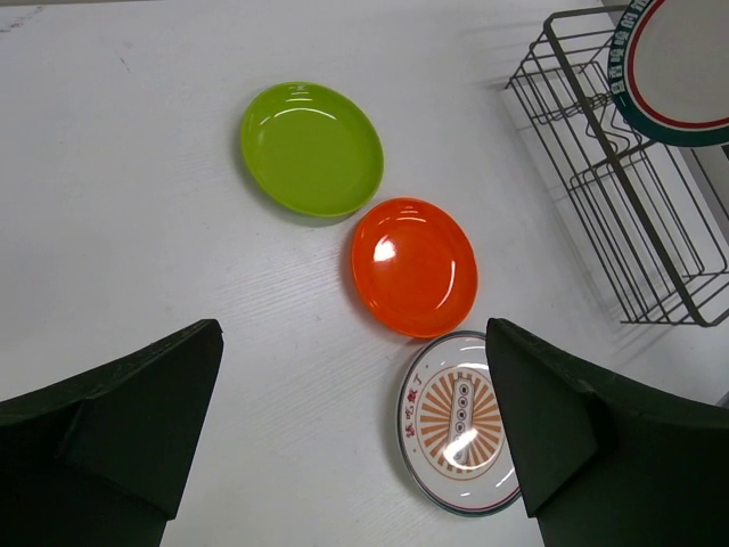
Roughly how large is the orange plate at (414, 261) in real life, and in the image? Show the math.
Physical span ~ 15.0 cm
Opposite edges: (397, 198), (431, 336)
Span in the image = sqrt((431 - 397)**2 + (336 - 198)**2) = 142 px
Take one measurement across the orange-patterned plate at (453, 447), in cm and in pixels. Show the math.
Physical span ~ 16.7 cm
Opposite edges: (431, 343), (470, 515)
Span in the image = sqrt((470 - 431)**2 + (515 - 343)**2) = 176 px
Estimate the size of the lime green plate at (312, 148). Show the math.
Physical span ~ 14.9 cm
Opposite edges: (244, 115), (378, 183)
Span in the image = sqrt((378 - 244)**2 + (183 - 115)**2) = 150 px
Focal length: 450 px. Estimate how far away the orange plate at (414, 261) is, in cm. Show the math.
Depth = focal length * physical span / span in the image = 450 * 15.0 / 142 = 47.5 cm
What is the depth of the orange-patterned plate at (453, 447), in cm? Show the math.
Depth = focal length * physical span / span in the image = 450 * 16.7 / 176 = 42.7 cm
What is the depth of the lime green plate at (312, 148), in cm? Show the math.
Depth = focal length * physical span / span in the image = 450 * 14.9 / 150 = 44.7 cm
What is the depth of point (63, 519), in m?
0.07
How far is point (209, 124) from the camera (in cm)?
42.6
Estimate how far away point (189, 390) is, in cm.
12.5
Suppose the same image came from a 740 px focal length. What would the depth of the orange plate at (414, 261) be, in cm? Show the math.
Depth = focal length * physical span / span in the image = 740 * 15.0 / 142 = 78.2 cm
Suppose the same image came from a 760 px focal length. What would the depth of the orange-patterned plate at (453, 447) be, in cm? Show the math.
Depth = focal length * physical span / span in the image = 760 * 16.7 / 176 = 72.1 cm
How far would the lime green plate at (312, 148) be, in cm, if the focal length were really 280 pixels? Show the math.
Depth = focal length * physical span / span in the image = 280 * 14.9 / 150 = 27.8 cm
